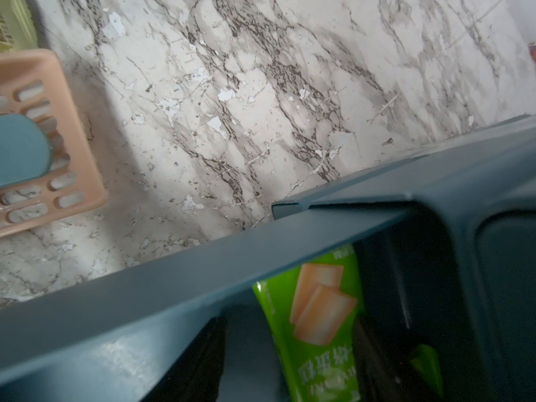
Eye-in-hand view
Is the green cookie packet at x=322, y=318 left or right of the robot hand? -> right
